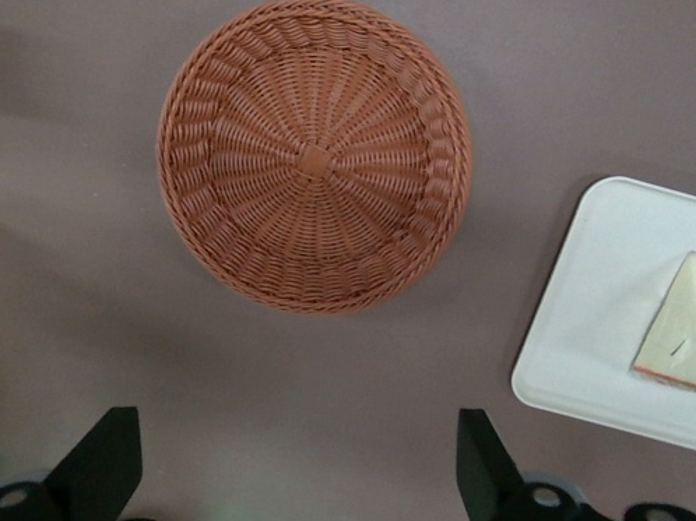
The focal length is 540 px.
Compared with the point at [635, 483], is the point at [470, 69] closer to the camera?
Yes.
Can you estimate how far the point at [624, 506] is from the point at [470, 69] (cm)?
Approximately 53.5 centimeters.
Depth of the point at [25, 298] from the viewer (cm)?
Approximately 62.5 centimeters.
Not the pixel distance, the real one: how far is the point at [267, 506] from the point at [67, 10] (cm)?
Approximately 60.8 centimeters.
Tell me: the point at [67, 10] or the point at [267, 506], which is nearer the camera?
The point at [67, 10].
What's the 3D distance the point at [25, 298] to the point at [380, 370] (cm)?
Approximately 42.0 centimeters.
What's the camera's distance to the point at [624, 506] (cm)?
Approximately 64.8 centimeters.
